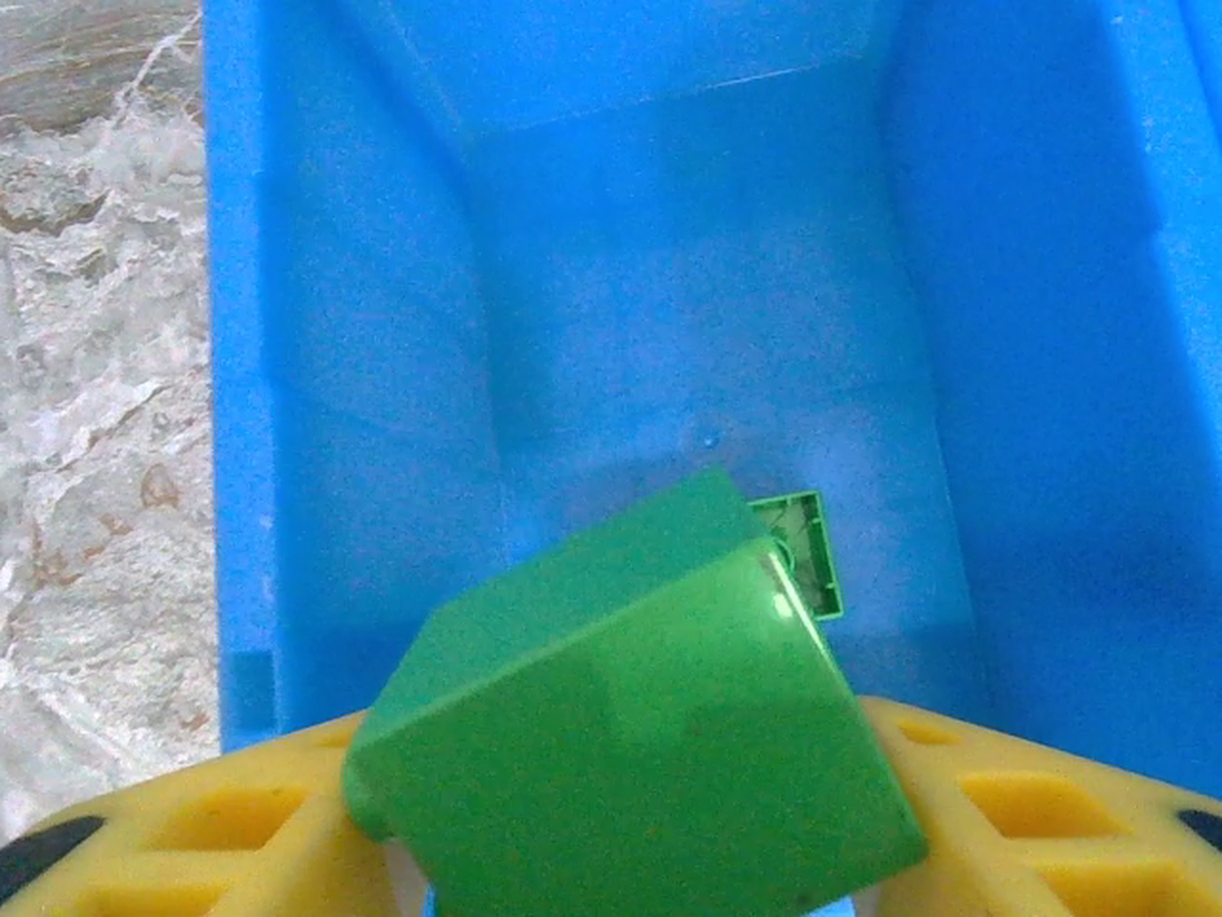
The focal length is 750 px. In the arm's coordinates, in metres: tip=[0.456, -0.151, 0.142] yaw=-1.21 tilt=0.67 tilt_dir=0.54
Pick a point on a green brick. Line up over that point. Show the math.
Green brick: pixel (631, 726)
Where the gripper would land: (630, 741)
Gap right in the image ≈ 0.004 m
Gap up in the image ≈ 0.006 m
Image right, in the arm's axes = (cos(yaw), sin(yaw)) = (cos(-1.21), sin(-1.21)) = (0.353, -0.936)
Image up, in the arm's axes = (-sin(yaw), cos(yaw)) = (0.936, 0.353)
Move = gap right × image right + gap up × image up = 0.004 × (0.353, -0.936) + 0.006 × (0.936, 0.353) = (0.007, -0.002) m
New position = tip + move = (0.456, -0.151) + (0.007, -0.002) = (0.463, -0.153) m
Distance to move = √(0.007² + (-0.002)²) = 0.007 m
Lined up before the move (within 0.02 m)? 0.007 < 0.02, so yes
